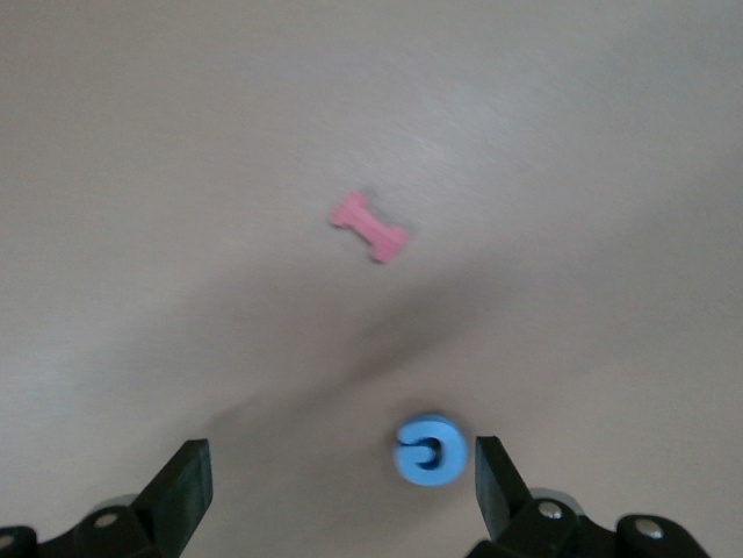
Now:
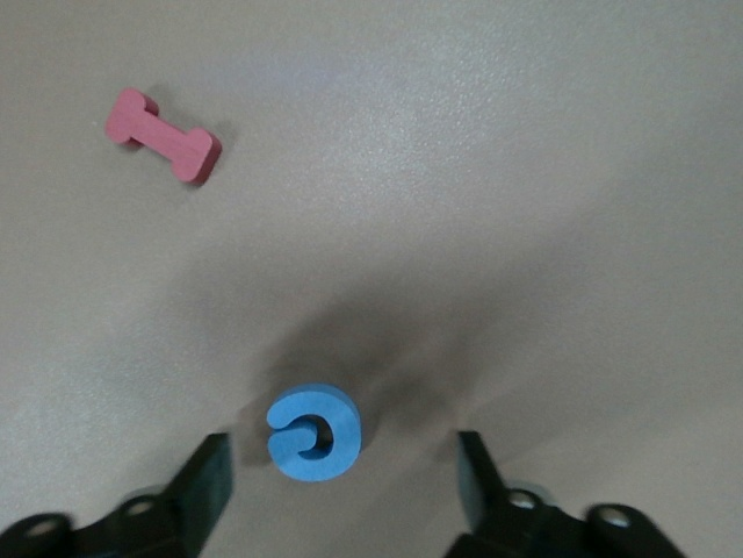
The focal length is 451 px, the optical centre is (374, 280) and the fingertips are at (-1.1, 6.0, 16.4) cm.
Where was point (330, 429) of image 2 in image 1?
[442, 450]
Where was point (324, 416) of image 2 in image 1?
[440, 440]
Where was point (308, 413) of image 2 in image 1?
[430, 436]
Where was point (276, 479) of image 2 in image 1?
[390, 479]
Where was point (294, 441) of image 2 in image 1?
[414, 454]
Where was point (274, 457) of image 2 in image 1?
[398, 463]
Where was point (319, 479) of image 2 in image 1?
[427, 484]
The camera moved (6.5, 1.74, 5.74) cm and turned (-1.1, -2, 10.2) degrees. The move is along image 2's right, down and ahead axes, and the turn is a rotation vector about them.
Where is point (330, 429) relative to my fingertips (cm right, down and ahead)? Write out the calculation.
In image 1: (442, 450)
Lens distortion: small
With the camera's turn undone = (442, 450) rotated by (1.1, 2, -10.2) degrees = (486, 425)
Disparity in x = 486 - 330 = 156 px
Pixels from centre = 486 - 374 = 112 px
Depth = (focal length * move right - pixels from centre * move ahead) / disparity = (451 * 6.5 - 112 * 5.74) / 156 = (2931.5 - 642.88) / 156 = 2288.62 / 156 = 14.7 cm
Right of the camera = (x - centre x) * depth / focal length = (330 - 374) * 14.7 / 451 = -1.4 cm
Down from the camera = (y - centre y) * depth / focal length = (429 - 280) * 14.7 / 451 = 4.9 cm
Offset = (right, down, depth) - fingertips = (-1.4, 4.9, 14.7) - (-1.1, 6.0, 16.4) = (-0.3, -1.1, -1.7) cm
Would the fingertips close on that exact spot? maybe
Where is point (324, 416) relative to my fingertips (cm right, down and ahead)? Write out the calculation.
In image 1: (440, 440)
Lens distortion: small
With the camera's turn undone = (440, 440) rotated by (1.1, 2, -10.2) degrees = (482, 416)
Disparity in x = 482 - 324 = 158 px
Pixels from centre = 482 - 374 = 108 px
Depth = (focal length * move right - pixels from centre * move ahead) / disparity = (451 * 6.5 - 108 * 5.74) / 158 = (2931.5 - 619.92) / 158 = 2311.58 / 158 = 14.6 cm
Right of the camera = (x - centre x) * depth / focal length = (324 - 374) * 14.6 / 451 = -1.6 cm
Down from the camera = (y - centre y) * depth / focal length = (416 - 280) * 14.6 / 451 = 4.4 cm
Offset = (right, down, depth) - fingertips = (-1.6, 4.4, 14.6) - (-1.1, 6.0, 16.4) = (-0.5, -1.6, -1.8) cm
Would the fingertips close on that exact spot? maybe
